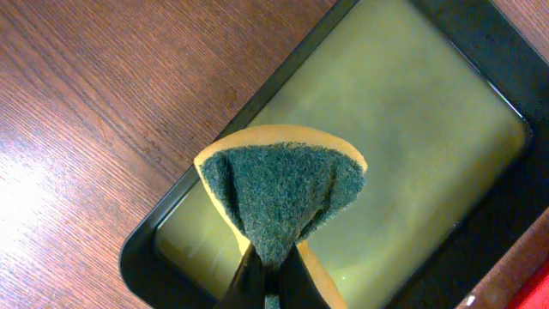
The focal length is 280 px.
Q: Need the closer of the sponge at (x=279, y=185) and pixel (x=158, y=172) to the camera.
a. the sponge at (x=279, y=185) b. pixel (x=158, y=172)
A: a
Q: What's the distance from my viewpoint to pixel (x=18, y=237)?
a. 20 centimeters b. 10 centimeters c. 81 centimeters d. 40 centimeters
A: a
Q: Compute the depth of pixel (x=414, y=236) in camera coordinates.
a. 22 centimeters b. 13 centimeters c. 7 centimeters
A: a
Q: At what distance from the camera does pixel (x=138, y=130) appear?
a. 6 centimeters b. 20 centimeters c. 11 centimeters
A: b
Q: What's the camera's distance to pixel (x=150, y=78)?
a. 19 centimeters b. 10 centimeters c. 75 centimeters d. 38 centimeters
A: a
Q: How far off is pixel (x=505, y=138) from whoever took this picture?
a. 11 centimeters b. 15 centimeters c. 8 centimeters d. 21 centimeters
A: d
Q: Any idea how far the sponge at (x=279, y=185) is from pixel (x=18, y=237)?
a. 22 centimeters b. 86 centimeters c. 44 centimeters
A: a
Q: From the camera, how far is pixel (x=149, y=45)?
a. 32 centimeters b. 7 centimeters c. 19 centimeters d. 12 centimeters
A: c
